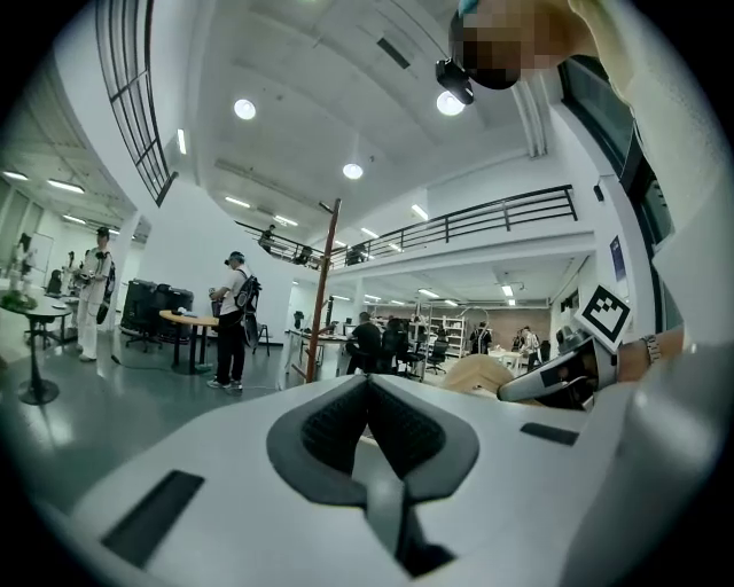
the spot at (x=263, y=209) camera depth (feet): 25
the coat stand at (x=321, y=291) vs the spot at (x=382, y=171) nearer: coat stand at (x=321, y=291)
measured distance the spot at (x=220, y=224) to the coat stand at (x=321, y=291) (feet): 16
the spot at (x=287, y=218) z distance from camera (feet): 27
camera-nearest of the spot at (x=396, y=159) and the spot at (x=220, y=224): spot at (x=220, y=224)
the spot at (x=466, y=147) distance from lens (feet): 12
the spot at (x=304, y=186) distance to camera (feet): 21
